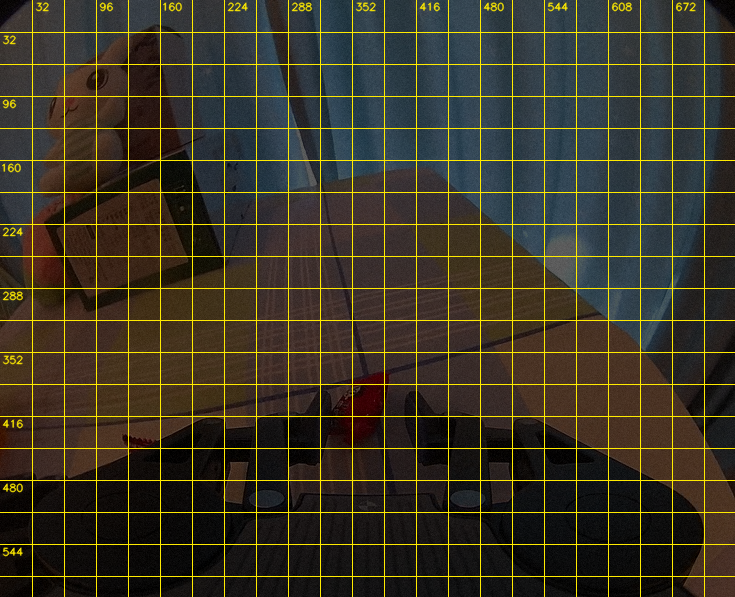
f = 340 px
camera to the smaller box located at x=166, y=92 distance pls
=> 30.4 centimeters.
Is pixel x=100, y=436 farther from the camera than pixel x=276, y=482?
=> Yep.
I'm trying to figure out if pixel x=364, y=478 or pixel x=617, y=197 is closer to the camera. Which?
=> Pixel x=364, y=478.
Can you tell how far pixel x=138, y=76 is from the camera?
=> 27.4 centimeters.
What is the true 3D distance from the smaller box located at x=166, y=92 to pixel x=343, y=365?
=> 40.0 centimeters.
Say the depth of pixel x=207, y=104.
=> 46.1 centimeters.
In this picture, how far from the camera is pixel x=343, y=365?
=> 20.3 centimeters.
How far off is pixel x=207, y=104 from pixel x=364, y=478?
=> 60.6 centimeters.
